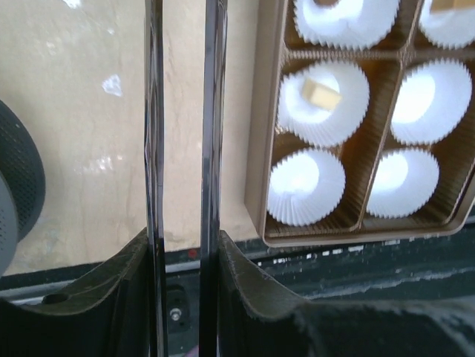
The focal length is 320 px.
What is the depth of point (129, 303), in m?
0.087
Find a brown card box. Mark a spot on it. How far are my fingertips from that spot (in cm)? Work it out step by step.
Where the fingertips would meet: at (186, 233), depth ≈ 14.8 cm
Brown card box: at (463, 152), depth ≈ 29.0 cm
Forward = object depth - fingertip depth = 29.0 - 14.8 = 14.2 cm
Right of the fingertips ≈ 24.7 cm
Down from the fingertips ≈ -4.9 cm
Total distance = √(forward² + right² + down²) = √(14.2² + 24.7² + (-4.9)²) = 28.9 cm
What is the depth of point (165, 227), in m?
0.336
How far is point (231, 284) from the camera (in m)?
0.083
